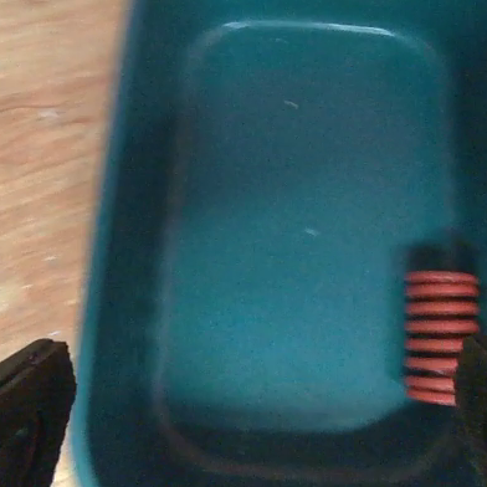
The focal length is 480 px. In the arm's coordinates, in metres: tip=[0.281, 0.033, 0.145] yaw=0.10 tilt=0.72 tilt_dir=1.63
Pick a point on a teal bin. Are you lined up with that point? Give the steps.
Teal bin: at (332, 103)
Where the gripper would land, going straight down: (259, 336)
Gap right in the picture ≈ 0.038 m
Gap up in the picture ≈ 0.114 m
Picture right, in the arm's axes = (cos(yaw), sin(yaw)) = (cos(0.10), sin(0.10)) = (0.995, 0.100)
Picture up, in the arm's axes = (-sin(yaw), cos(yaw)) = (-0.100, 0.995)
Move = gap right · picture right + gap up · picture up = 0.038 · (0.995, 0.100) + 0.114 · (-0.100, 0.995) = (0.026, 0.117) m
Target = tip + move = (0.281, 0.033) + (0.026, 0.117) = (0.307, 0.150) m
Distance to move = √(0.026² + 0.117²) = 0.120 m
Lined up (within 0.02 m)? 0.120 ≥ 0.02, so no
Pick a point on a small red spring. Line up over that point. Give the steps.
Small red spring: at (442, 308)
Where the gripper would land, going straight down: (259, 336)
Gap right in the picture ≈ 0.076 m
Gap up in the picture ≈ 0.012 m
Picture right, in the arm's axes = (cos(yaw), sin(yaw)) = (cos(0.10), sin(0.10)) = (0.995, 0.100)
Picture up, in the arm's axes = (-sin(yaw), cos(yaw)) = (-0.100, 0.995)
Move = gap right · picture right + gap up · picture up = 0.076 · (0.995, 0.100) + 0.012 · (-0.100, 0.995) = (0.074, 0.020) m
Target = tip + move = (0.281, 0.033) + (0.074, 0.020) = (0.355, 0.053) m
Distance to move = √(0.074² + 0.020²) = 0.077 m
Lined up already (within 0.02 m)? 0.077 ≥ 0.02, so no
